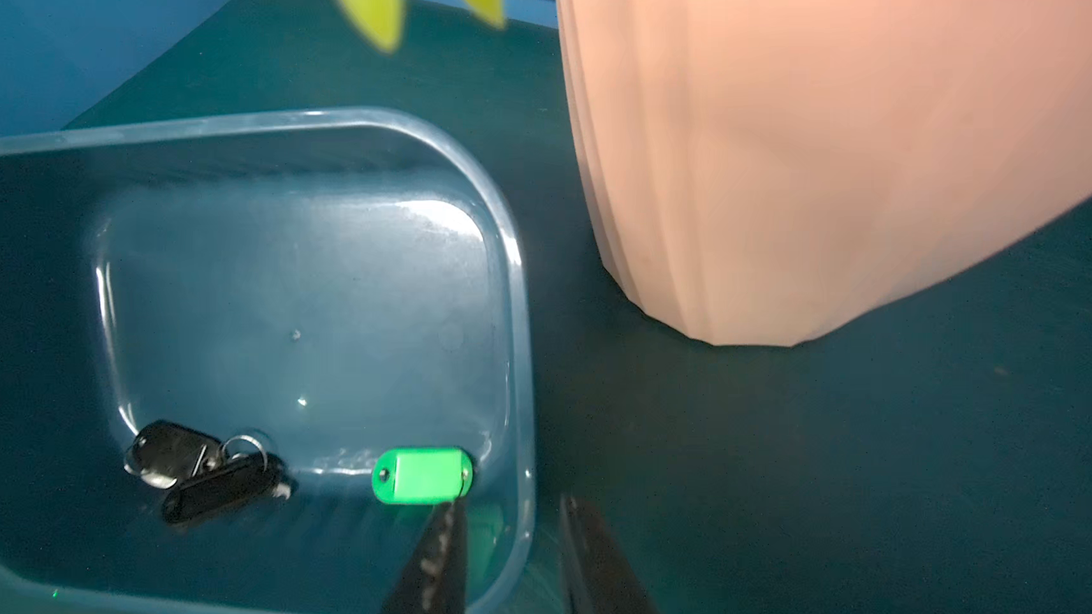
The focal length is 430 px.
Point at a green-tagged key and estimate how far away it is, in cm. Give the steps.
Position in the image: (416, 475)
Endpoints: (372, 475), (472, 475)
Apparent size = 472 - 372 = 100 px
Physical size ~ 4.8 cm
Distance from the camera = focal length * physical size / apparent size = 430 * 4.8 / 100 = 20.6 cm
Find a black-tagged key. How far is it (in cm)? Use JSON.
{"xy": [169, 454], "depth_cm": 21.2}
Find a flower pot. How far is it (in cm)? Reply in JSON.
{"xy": [845, 104], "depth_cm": 9.5}
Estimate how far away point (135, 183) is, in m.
0.19
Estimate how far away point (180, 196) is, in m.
0.20
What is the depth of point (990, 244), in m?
0.12
